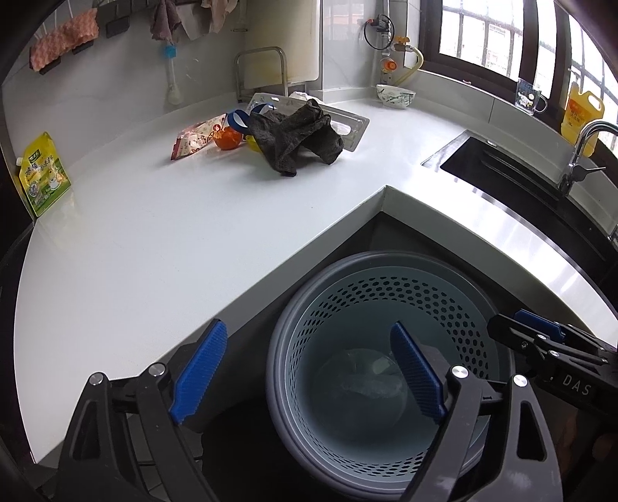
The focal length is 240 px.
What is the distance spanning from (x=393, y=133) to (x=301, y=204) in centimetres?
29.1

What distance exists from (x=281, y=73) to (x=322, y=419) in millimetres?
725

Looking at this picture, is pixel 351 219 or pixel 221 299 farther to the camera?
pixel 351 219

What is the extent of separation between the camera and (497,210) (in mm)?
227

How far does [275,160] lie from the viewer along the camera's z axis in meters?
0.243

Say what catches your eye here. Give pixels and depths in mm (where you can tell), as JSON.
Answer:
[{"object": "green pouch", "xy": [42, 180]}, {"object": "black sink", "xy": [521, 181]}, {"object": "yellow oil bottle", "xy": [581, 113]}, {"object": "grey perforated trash bin", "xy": [386, 285], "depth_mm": 297}, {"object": "red snack wrapper", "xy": [193, 140], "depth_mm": 312}, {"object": "glass mug", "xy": [529, 96]}]

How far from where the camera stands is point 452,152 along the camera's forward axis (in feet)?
1.127

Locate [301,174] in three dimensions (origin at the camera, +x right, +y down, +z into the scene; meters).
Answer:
(-0.009, -0.095, 0.256)

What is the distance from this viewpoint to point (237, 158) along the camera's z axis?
29.3 centimetres

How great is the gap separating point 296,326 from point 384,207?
16.7 cm

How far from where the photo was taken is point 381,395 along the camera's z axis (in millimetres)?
351

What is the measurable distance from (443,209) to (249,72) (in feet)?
2.056

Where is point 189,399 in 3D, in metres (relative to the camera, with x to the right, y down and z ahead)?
(-0.042, 0.050, 0.065)

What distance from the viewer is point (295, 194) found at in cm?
22.9

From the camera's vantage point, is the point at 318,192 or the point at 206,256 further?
the point at 318,192

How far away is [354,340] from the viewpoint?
380 mm

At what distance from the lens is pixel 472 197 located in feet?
0.792
